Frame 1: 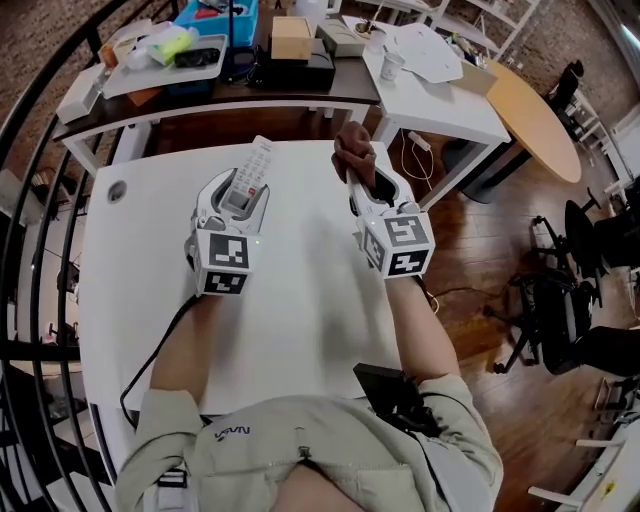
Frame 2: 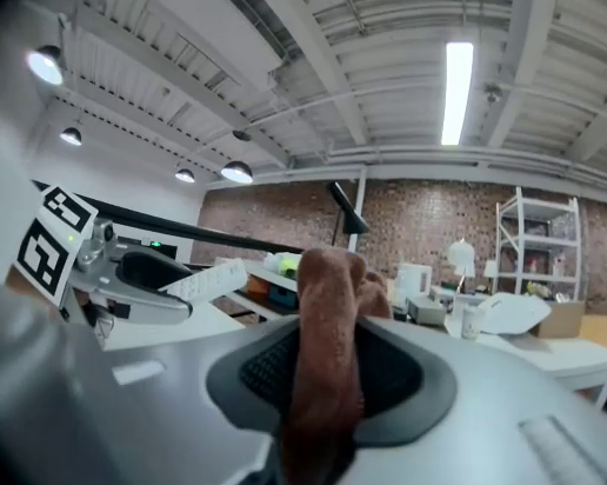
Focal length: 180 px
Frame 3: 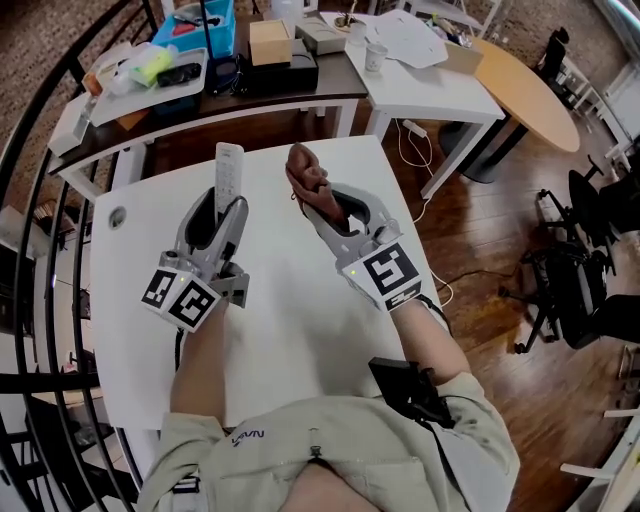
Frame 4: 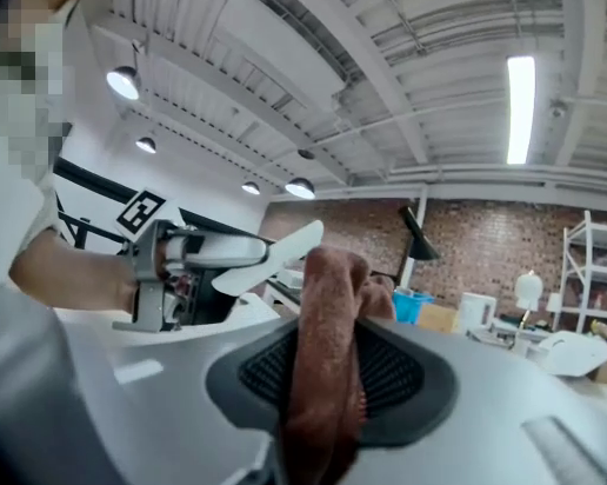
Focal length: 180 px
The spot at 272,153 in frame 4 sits 13.7 feet from the camera.
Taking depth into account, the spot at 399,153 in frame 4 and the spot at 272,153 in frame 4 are 9.9 feet apart.
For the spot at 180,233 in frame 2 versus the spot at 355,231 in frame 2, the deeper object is the spot at 180,233 in frame 2.
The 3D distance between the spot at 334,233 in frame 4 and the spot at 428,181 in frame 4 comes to 7.1 feet.
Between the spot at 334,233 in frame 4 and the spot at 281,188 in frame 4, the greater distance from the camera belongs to the spot at 281,188 in frame 4.
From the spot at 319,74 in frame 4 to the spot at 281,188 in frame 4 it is 13.9 feet.
